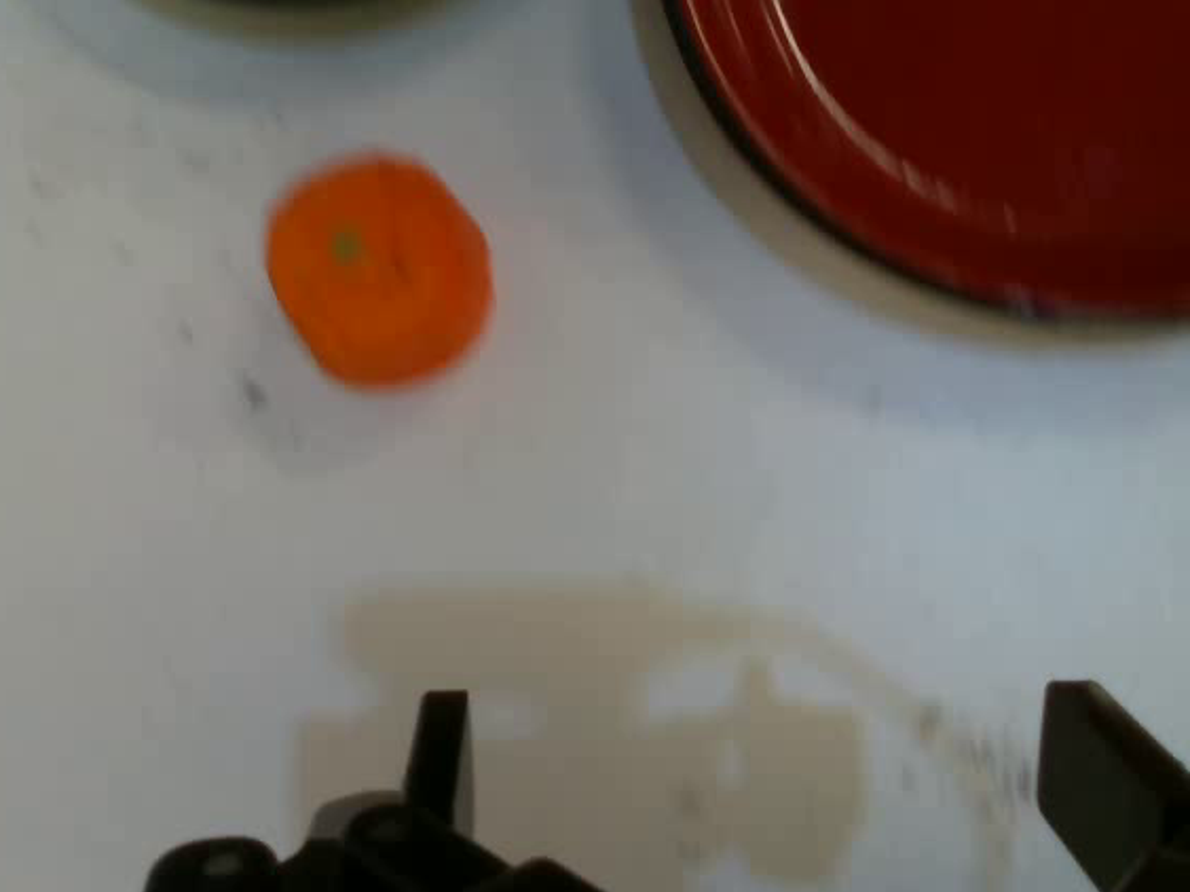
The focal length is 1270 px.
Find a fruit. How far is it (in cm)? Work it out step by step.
Pixel: (379, 273)
Opposite edges: (288, 318), (475, 224)
Apparent span = √((475 - 288)² + (318 - 224)²) = 209 px
Real span ≈ 5.7 cm
Depth = focal length · real span / apparent span = 1270 · 5.7 / 209 = 34.6 cm
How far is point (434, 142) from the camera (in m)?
0.39
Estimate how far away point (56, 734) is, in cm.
40.1
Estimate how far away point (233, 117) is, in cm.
40.2
